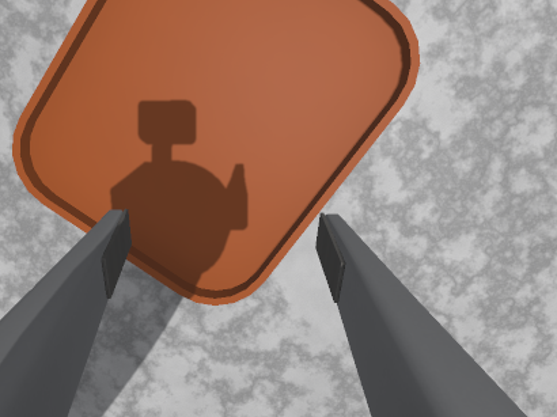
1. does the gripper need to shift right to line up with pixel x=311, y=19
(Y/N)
Y
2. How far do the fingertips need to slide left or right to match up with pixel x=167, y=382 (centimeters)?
5.7 to the left
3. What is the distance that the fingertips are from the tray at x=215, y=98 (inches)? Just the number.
8.3
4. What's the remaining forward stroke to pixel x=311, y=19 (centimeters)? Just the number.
22.4
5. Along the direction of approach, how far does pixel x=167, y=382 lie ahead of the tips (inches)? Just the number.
5.8
